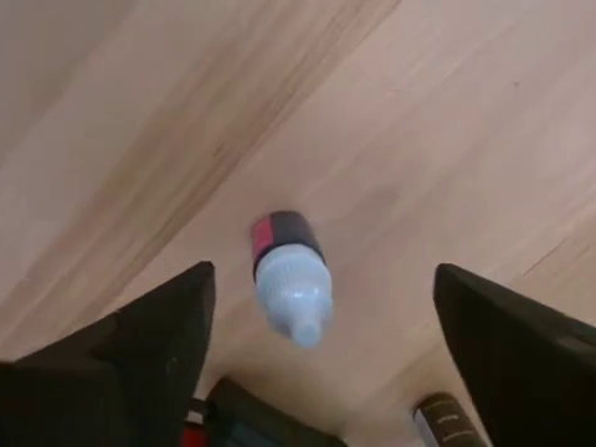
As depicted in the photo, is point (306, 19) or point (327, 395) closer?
point (306, 19)

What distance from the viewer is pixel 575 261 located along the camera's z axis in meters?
0.14

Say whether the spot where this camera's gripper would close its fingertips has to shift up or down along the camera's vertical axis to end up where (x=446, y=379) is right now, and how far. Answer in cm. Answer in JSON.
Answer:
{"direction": "down", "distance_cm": 3.8}

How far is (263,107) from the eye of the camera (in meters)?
0.10

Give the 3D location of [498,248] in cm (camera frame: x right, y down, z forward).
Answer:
(6.4, 0.8, 13.0)

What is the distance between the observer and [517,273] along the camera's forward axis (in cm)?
13.5

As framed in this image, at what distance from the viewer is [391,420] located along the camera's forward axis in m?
0.15

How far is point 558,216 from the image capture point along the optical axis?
0.424ft

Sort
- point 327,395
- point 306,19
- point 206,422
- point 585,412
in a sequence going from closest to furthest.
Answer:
1. point 585,412
2. point 306,19
3. point 206,422
4. point 327,395

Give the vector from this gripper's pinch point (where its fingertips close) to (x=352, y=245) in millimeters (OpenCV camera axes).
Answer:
(10, -12, 12)

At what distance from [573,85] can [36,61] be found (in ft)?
0.46

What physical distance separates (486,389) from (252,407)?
6.9 centimetres

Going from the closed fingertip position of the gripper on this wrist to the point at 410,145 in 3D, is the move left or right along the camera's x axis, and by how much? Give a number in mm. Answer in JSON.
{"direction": "right", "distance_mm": 25}

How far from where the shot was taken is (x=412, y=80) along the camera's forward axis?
0.351 feet

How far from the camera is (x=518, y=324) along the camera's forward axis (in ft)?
0.25

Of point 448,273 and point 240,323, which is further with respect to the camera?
point 240,323

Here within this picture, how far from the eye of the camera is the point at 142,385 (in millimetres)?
70

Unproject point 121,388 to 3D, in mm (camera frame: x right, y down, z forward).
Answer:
(-28, 26, 62)

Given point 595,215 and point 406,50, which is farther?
point 595,215

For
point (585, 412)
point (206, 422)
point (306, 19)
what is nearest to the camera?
point (585, 412)

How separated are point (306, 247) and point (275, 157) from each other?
0.03 meters

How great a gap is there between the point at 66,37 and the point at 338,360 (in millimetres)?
121

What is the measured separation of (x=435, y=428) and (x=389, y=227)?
7.4cm

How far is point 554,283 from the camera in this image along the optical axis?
0.455 ft

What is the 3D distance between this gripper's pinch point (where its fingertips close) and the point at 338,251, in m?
0.02

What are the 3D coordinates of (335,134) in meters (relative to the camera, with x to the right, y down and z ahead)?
(0.010, -0.024, 0.109)

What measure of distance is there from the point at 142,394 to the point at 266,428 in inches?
2.41
